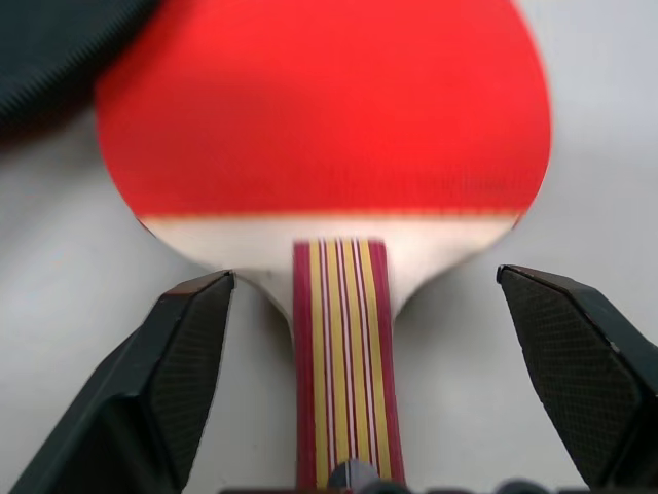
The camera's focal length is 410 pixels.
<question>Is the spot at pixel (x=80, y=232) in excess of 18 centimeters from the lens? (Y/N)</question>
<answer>N</answer>
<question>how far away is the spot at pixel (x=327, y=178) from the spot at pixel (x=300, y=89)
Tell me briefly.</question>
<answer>Straight line: 3.0 centimeters.</answer>
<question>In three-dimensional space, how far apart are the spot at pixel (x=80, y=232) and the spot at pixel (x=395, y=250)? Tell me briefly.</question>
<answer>About 9.5 centimeters apart.</answer>
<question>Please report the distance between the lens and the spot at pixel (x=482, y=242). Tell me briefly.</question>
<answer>I'd say 11.1 centimeters.</answer>
